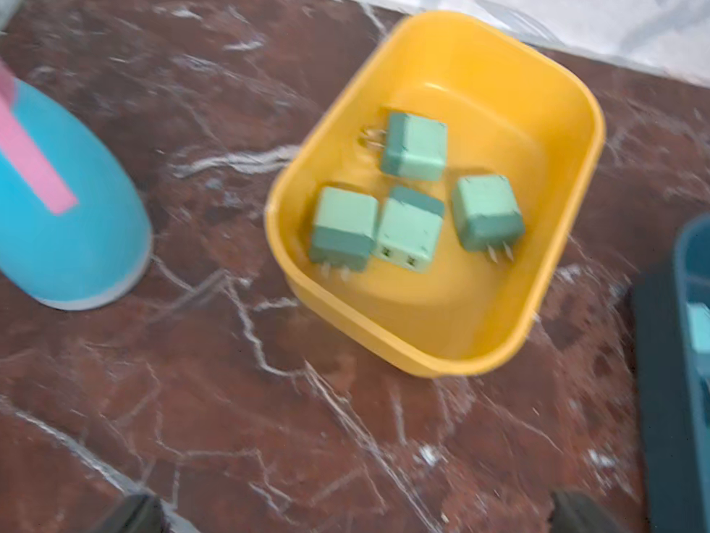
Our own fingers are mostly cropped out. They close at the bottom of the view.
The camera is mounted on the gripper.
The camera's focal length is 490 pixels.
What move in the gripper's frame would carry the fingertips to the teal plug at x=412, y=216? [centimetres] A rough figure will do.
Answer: right 4 centimetres / down 5 centimetres / forward 24 centimetres
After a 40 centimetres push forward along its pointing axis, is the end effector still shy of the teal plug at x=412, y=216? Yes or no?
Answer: no
